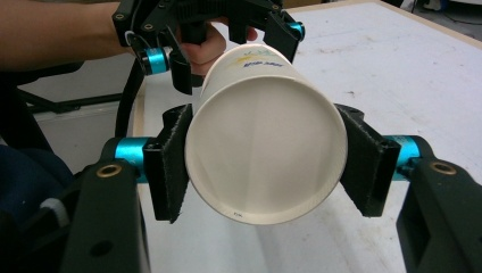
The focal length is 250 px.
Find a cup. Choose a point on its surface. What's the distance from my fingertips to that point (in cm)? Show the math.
Where the fingertips would meet: at (260, 150), depth ≈ 11.2 cm
Cup: at (266, 137), depth ≈ 8.0 cm
Forward = object depth - fingertip depth = 8.0 - 11.2 = -3.2 cm
Right of the fingertips ≈ 0.0 cm
Down from the fingertips ≈ -0.6 cm
Straight-line distance = sqrt(forward^2 + right^2 + down^2) = sqrt((-3.2)^2 + 0.0^2 + (-0.6)^2) = 3.3 cm
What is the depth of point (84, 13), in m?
0.279
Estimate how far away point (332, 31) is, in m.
0.452
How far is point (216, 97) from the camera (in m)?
0.075
